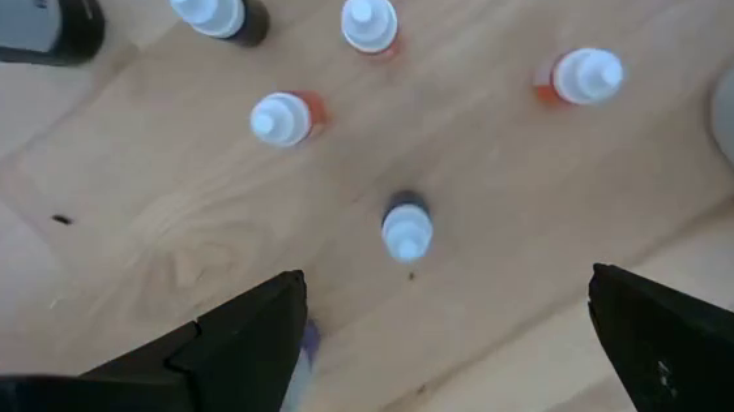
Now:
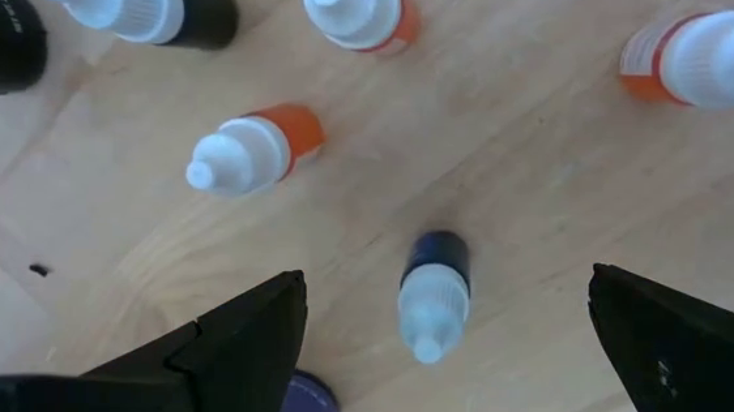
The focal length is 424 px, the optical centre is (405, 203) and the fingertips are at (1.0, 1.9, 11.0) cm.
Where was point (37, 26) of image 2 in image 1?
[100, 16]
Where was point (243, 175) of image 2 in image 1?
[287, 130]
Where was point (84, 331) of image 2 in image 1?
[94, 278]
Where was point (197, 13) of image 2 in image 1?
[251, 20]
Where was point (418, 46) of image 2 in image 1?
[401, 56]
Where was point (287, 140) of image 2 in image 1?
[309, 112]
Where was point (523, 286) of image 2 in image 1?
[467, 232]
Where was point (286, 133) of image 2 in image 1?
[309, 107]
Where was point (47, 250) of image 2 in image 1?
[72, 203]
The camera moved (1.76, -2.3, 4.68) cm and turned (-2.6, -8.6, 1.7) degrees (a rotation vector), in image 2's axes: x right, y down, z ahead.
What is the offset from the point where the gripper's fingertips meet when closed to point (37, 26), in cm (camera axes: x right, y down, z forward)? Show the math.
Match in image 1: (100, 16)
Lens distortion: small
Corrected for the turn = (100, 16) rotated by (2.6, 8.6, -1.7) degrees = (178, 18)
Shift in x = 178 - 37 = 141 px
Pixels from centre = 178 - 405 = -227 px
Depth = (focal length · move right - pixels from centre · move ahead) / shift = (424 · 1.76 - (-227) · 4.68) / 141 = (746.24 - (-1062.36)) / 141 = 1808.6 / 141 = 12.8 cm
Right of the camera ≈ -11.3 cm
Down from the camera ≈ -5.4 cm
From the fingertips = (right, down, depth) - fingertips = (-11.3, -5.4, 12.8) - (1.0, 1.9, 11.0) = (-12.3, -7.3, 1.8) cm
Between the fingers? no
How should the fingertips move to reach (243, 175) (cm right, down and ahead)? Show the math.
Match in image 1: (287, 130)
Lens distortion: small
Corrected for the turn = (287, 130) rotated by (2.6, 8.6, -1.7) degrees = (350, 115)
Shift in x = 350 - 243 = 107 px
Pixels from centre = 350 - 405 = -55 px
Depth = (focal length · move right - pixels from centre · move ahead) / shift = (424 · 1.76 - (-55) · 4.68) / 107 = (746.24 - (-257.4)) / 107 = 1003.64 / 107 = 9.4 cm
Right of the camera = (x - centre x) · depth / focal length = (243 - 405) · 9.4 / 424 = -3.6 cm
Down from the camera = (y - centre y) · depth / focal length = (175 - 203) · 9.4 / 424 = -0.6 cm
From the fingertips = (right, down, depth) - fingertips = (-3.6, -0.6, 9.4) - (1.0, 1.9, 11.0) = (-4.6, -2.5, -1.6) cm
Between the fingers? no
